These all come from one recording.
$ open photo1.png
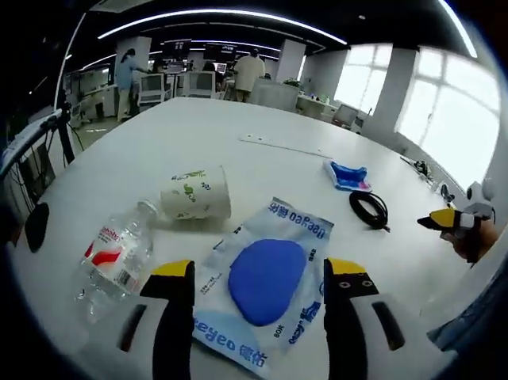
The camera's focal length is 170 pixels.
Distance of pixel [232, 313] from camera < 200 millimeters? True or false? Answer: true
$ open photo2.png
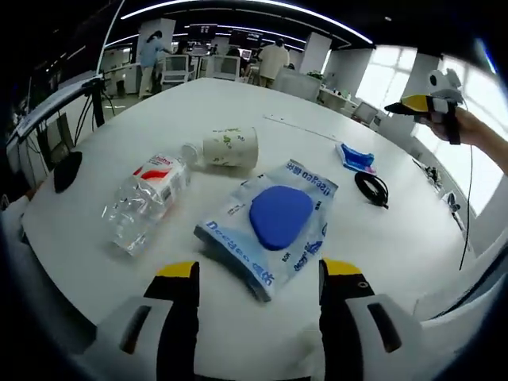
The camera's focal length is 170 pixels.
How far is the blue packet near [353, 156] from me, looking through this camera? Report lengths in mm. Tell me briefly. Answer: I'd say 409 millimeters.
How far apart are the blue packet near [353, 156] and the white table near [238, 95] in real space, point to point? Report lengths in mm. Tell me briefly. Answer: Straight line: 517 millimeters.
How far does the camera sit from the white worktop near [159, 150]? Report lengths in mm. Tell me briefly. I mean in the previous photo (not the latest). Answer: It's 326 millimeters away.
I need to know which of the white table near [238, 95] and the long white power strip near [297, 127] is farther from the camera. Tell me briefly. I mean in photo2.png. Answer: Looks like the white table.
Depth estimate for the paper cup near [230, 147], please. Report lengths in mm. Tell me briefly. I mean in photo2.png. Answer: Depth: 234 millimeters.
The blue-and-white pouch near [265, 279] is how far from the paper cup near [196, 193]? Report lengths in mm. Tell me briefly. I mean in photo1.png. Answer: Close to 119 millimeters.
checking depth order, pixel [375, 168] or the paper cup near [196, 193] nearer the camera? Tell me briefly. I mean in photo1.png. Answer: The paper cup near [196, 193], I think.
